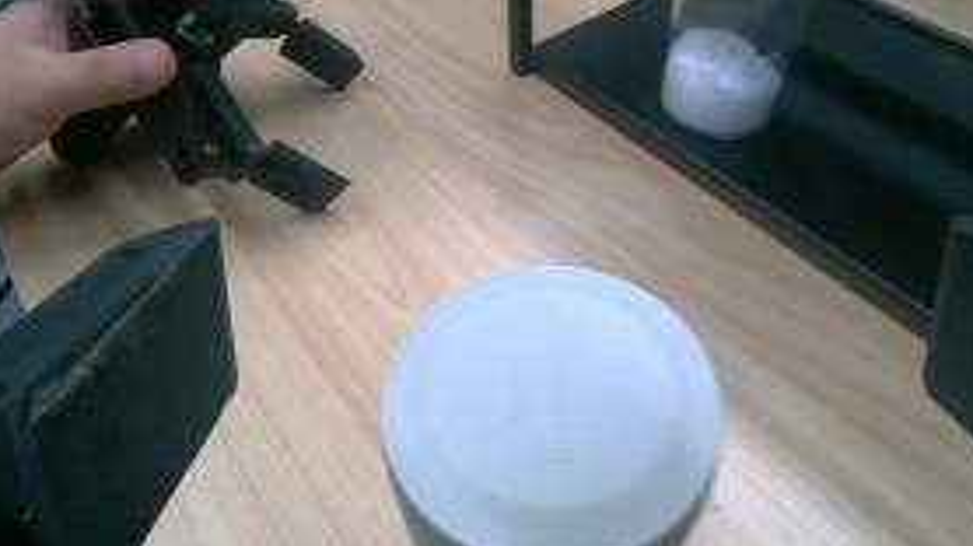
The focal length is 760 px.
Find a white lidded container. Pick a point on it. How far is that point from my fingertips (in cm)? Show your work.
Where the fingertips would meet: pixel (563, 238), depth ~ 11.2 cm
White lidded container: pixel (554, 432), depth ~ 11.3 cm
Ahead = object depth - fingertip depth = 11.3 - 11.2 = 0.1 cm
Right of the fingertips ~ -0.1 cm
Down from the fingertips ~ 2.9 cm
Distance = sqrt(ahead**2 + right**2 + down**2) = sqrt(0.1**2 + (-0.1)**2 + 2.9**2) = 2.9 cm
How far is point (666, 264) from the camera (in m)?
0.316
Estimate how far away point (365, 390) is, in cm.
27.3
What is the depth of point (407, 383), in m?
0.120
